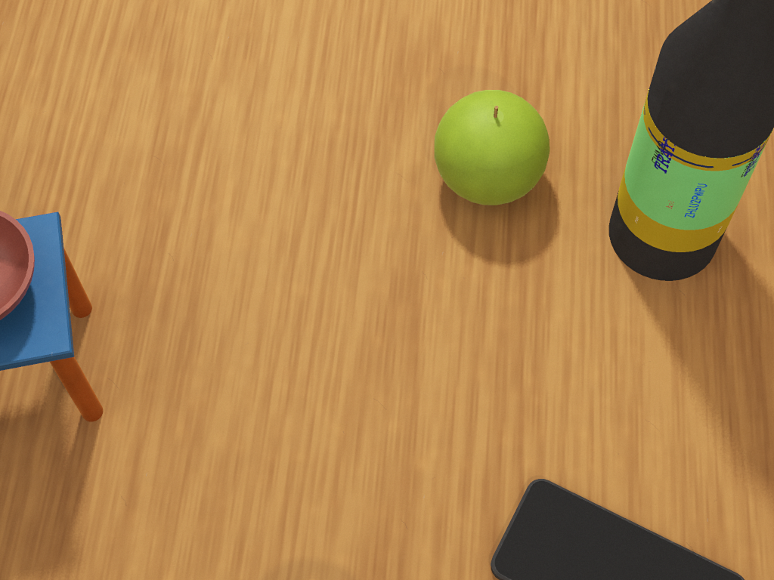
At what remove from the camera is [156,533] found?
759 millimetres

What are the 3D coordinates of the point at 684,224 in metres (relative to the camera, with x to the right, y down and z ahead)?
(0.188, -0.041, 0.774)

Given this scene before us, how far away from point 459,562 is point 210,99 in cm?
39.3

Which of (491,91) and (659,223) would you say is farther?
(491,91)

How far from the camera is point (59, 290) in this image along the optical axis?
717 mm

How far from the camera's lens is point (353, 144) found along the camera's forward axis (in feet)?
2.94

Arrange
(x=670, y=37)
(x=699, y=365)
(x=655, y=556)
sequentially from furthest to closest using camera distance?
(x=699, y=365) → (x=655, y=556) → (x=670, y=37)

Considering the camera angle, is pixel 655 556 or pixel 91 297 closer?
pixel 655 556

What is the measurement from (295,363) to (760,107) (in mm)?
336

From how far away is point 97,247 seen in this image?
2.807ft

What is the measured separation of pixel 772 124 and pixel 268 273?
346mm

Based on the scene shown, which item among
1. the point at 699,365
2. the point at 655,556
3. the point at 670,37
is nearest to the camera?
the point at 670,37

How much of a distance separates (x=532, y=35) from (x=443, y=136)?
0.16 metres

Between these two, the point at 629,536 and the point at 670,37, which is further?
the point at 629,536

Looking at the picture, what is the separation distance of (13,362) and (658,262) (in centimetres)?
41.8

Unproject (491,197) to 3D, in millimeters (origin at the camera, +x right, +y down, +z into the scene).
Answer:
(71, -63, 831)

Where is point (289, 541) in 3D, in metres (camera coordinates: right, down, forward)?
(-0.060, 0.156, 0.756)

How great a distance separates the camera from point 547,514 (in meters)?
0.76

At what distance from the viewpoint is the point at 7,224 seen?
0.71m

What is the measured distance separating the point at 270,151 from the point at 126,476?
26.1 cm

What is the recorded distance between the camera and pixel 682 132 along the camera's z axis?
27.51 inches

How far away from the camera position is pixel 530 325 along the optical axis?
2.706 feet

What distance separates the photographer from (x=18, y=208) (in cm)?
87.1
